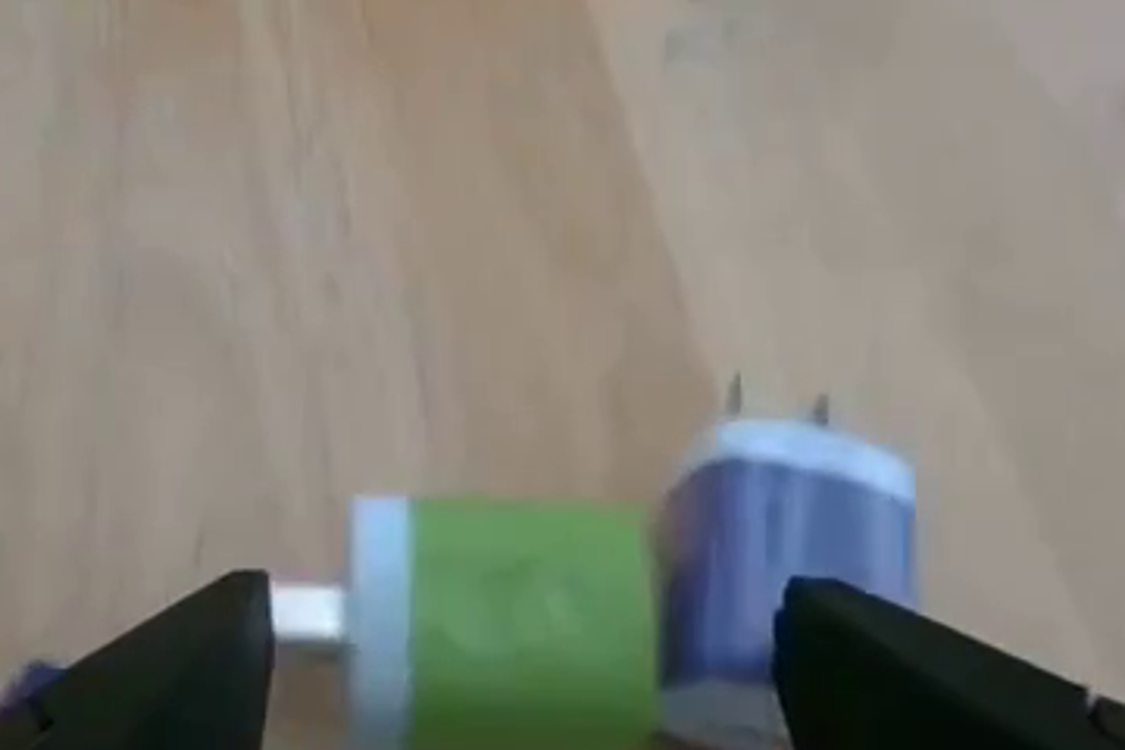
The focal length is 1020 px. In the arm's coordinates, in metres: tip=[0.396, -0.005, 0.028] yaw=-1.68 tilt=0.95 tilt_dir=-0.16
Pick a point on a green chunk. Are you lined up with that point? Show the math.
Green chunk: at (504, 635)
Going straight down, the gripper lands at: (520, 608)
Error right in the picture ≈ -0.002 m
Error up in the picture ≈ -0.003 m
Picture right, in the arm's axes = (cos(yaw), sin(yaw)) = (cos(-1.68), sin(-1.68)) = (-0.109, -0.994)
Picture up, in the arm's axes = (-sin(yaw), cos(yaw)) = (0.994, -0.109)
Move = error right × picture right + error up × picture up = -0.002 × (-0.109, -0.994) + (-0.003) × (0.994, -0.109) = (-0.003, 0.002) m
New position = tip + move = (0.396, -0.005) + (-0.003, 0.002) = (0.393, -0.003) m
Length of the move = √((-0.003)² + 0.002²) = 0.004 m
Lined up (within 0.02 m)? 0.004 < 0.02, so yes
